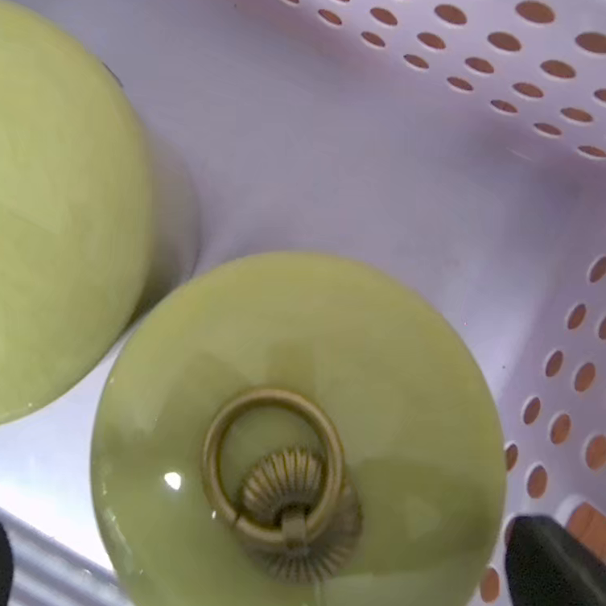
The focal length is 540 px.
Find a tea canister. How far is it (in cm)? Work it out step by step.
Position in the image: (294, 356)
Edge pixels: (90, 472), (506, 472)
Size in pixels = 506 − 90 = 416 px
Real size ≈ 7.8 cm
Depth = focal length × real size / size in pixels = 540 × 7.8 / 416 = 10.1 cm
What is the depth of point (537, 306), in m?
0.182
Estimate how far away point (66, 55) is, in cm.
10.2
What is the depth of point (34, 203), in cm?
9.9
